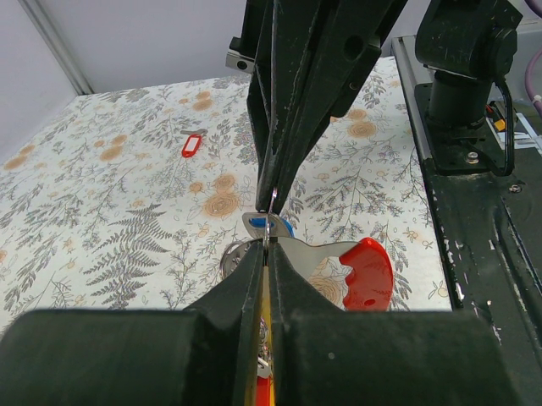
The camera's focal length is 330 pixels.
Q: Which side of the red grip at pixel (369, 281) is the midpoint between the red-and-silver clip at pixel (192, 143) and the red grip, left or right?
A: left
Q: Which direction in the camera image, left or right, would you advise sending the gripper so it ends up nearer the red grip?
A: right
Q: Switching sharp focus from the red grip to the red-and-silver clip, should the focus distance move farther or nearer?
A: farther
